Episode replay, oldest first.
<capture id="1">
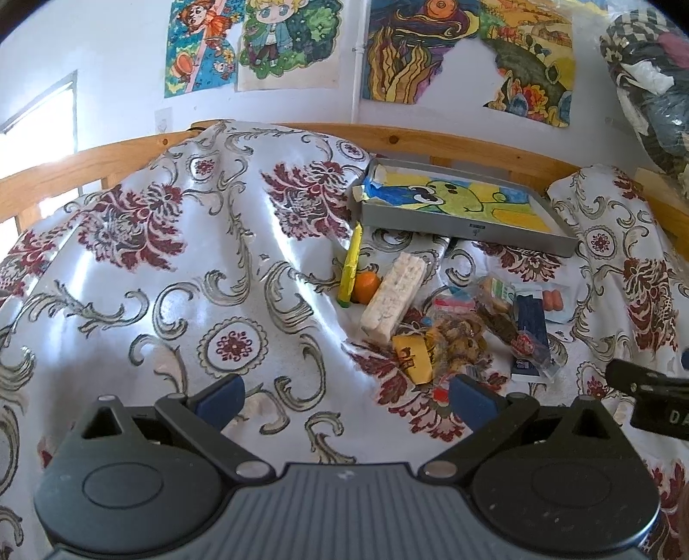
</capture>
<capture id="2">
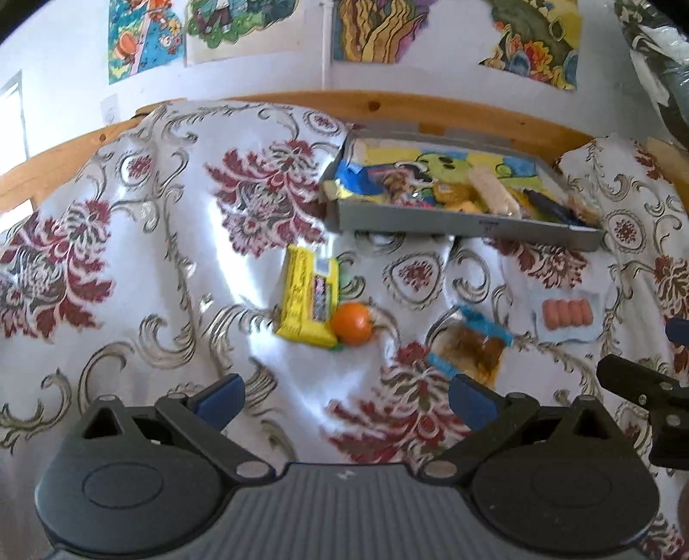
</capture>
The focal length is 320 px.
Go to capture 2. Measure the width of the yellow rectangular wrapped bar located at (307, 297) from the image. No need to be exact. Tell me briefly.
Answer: 5 cm wide.
